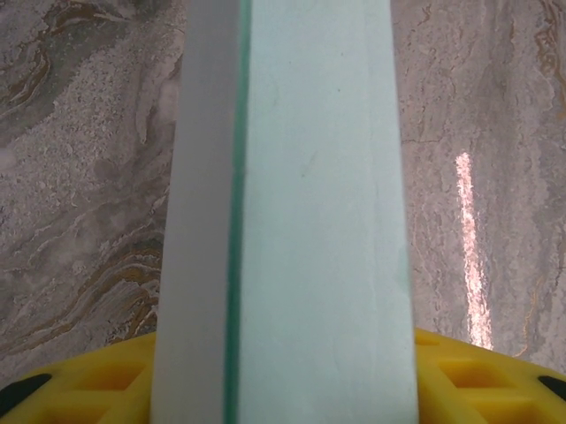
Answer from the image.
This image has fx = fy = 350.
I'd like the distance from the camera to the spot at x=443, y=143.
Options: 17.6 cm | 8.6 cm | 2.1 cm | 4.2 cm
17.6 cm
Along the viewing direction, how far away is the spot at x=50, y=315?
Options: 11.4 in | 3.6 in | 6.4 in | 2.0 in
6.4 in
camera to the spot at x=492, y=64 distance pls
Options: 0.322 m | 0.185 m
0.185 m
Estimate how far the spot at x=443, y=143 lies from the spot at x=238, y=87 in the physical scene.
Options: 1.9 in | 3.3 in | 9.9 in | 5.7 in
5.7 in
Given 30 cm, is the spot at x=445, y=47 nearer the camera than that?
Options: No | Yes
Yes
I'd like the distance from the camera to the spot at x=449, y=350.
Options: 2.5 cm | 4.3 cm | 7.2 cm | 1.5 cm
7.2 cm
